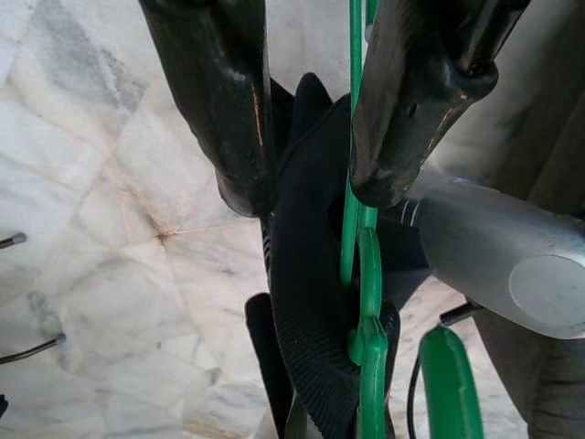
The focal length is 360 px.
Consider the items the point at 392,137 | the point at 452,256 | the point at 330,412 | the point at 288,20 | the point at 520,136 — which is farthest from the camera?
the point at 520,136

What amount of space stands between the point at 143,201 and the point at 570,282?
888 millimetres

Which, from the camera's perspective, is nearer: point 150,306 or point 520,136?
point 520,136

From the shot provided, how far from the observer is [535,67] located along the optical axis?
0.835 metres

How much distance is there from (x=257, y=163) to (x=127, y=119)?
848 mm

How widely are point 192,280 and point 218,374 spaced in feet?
1.448

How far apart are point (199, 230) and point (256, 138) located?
93.2 cm

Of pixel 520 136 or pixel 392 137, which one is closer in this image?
pixel 392 137

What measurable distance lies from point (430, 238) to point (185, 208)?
74.2 centimetres

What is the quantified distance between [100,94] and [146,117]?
103 mm

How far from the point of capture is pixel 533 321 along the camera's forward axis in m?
0.248

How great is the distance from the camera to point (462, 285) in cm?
28.7

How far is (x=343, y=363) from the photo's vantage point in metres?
0.112

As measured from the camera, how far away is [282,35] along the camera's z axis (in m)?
0.724

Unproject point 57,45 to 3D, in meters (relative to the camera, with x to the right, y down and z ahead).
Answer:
(-0.474, -0.362, 0.725)

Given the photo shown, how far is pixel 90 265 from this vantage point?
101.7 centimetres

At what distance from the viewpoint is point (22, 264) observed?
1.007 meters

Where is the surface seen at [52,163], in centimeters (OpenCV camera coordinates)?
(-57.2, -14.8, 85.7)

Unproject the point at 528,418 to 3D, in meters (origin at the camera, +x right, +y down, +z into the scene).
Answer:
(0.397, 0.325, 0.610)

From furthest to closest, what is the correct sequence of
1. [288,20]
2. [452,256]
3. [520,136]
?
1. [520,136]
2. [288,20]
3. [452,256]

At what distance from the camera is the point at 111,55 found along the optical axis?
73.7 centimetres

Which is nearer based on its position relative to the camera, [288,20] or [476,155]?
[288,20]

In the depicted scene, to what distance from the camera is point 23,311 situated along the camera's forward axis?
3.608 feet
